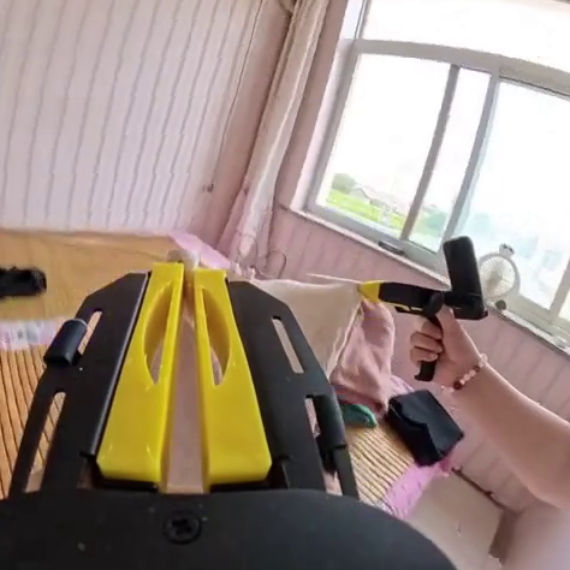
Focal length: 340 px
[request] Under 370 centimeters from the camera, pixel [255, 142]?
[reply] Yes
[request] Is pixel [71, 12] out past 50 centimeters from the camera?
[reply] Yes
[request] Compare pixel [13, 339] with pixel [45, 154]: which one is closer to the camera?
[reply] Pixel [13, 339]
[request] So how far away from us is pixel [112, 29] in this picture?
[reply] Roughly 146 centimeters
